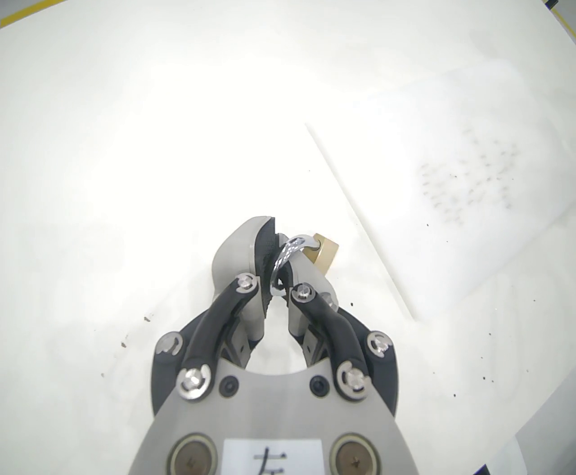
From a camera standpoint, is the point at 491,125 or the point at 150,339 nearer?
the point at 150,339

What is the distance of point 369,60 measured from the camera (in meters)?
0.209

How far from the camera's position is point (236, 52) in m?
0.193

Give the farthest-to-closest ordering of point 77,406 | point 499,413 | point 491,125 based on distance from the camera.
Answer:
point 491,125 → point 499,413 → point 77,406

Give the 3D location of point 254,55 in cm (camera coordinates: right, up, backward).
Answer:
(-2.4, 17.2, -19.4)

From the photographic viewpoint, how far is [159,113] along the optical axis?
0.575 feet

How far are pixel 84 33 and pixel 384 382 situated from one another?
347mm

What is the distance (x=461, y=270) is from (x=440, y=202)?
0.063m

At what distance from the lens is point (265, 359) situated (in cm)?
15.7

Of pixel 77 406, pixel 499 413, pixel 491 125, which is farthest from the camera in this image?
pixel 491 125

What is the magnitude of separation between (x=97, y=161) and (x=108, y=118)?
39mm

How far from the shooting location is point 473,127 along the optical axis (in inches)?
8.24

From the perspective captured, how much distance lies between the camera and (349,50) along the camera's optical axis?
0.682 ft

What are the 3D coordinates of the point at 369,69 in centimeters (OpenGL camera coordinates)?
(9.0, 16.9, -20.7)

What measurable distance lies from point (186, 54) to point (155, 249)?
17.9 centimetres

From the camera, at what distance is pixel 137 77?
0.178 metres

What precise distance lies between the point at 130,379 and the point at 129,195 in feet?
0.441

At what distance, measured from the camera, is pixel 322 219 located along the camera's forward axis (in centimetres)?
17.7

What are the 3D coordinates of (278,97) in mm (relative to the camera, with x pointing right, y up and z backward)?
(-1, 126, -190)

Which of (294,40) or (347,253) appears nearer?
(347,253)

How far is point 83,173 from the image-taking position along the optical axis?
0.161 metres

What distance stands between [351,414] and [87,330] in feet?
0.594
